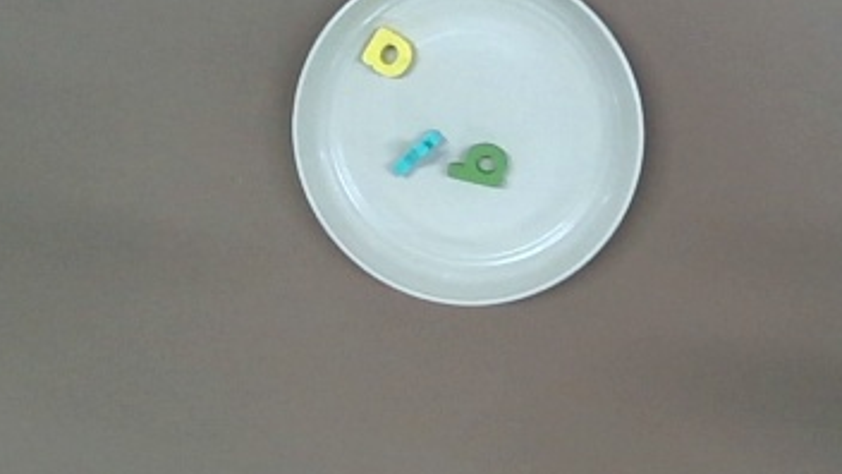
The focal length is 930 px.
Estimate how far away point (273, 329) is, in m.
0.58
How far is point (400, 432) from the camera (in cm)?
59.5
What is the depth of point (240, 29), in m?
0.54
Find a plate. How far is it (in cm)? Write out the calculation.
Pixel: (513, 63)
Opposite edges: (293, 132), (642, 132)
Apparent size = 642 - 293 = 349 px
Real size ≈ 19.8 cm
Depth = focal length × real size / apparent size = 930 × 19.8 / 349 = 52.8 cm
